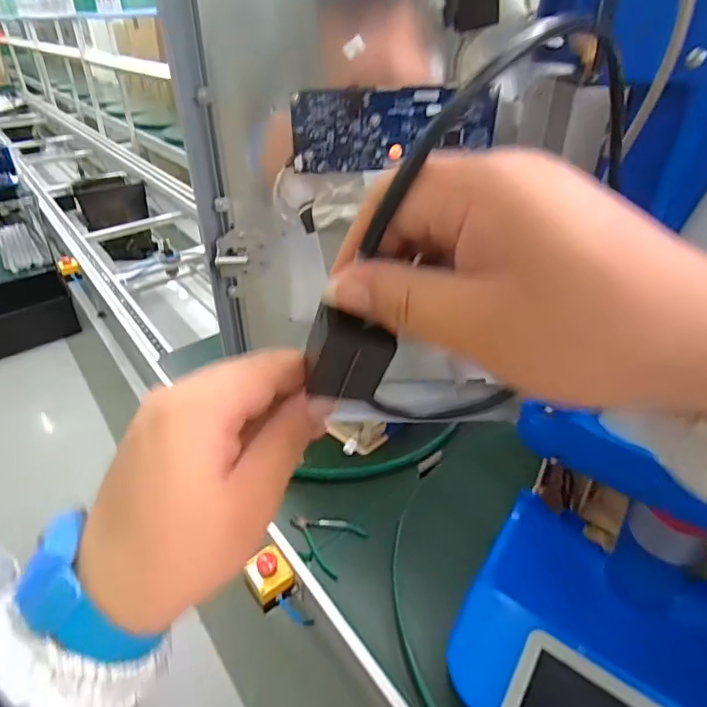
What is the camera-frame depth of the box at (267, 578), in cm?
94.5
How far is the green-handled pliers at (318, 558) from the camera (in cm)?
97.1
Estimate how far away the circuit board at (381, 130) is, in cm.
41.7
